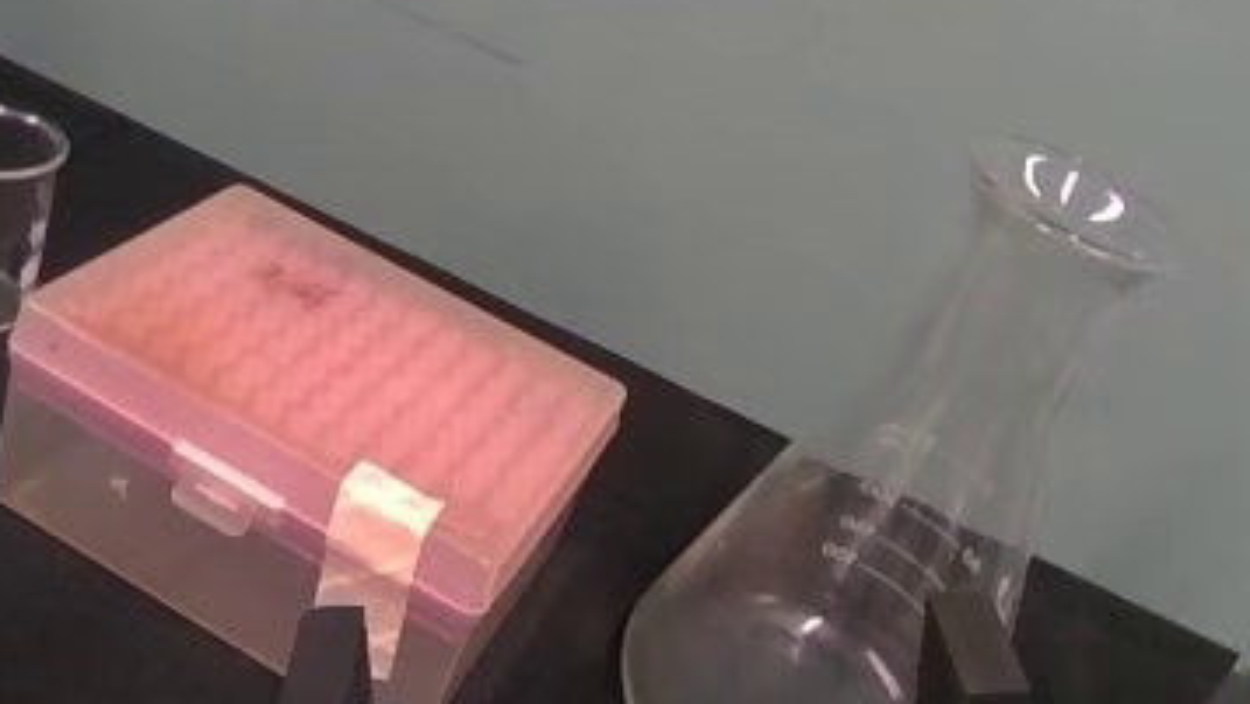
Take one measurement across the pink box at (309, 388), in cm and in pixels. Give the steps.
Actual size: about 9.4 cm
Edge pixels: (177, 610), (386, 261)
Size in pixels = sqrt((386 - 177)^2 + (610 - 261)^2) = 407 px
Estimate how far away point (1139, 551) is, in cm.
68.1
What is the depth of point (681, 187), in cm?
70.1
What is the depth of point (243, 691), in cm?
28.3
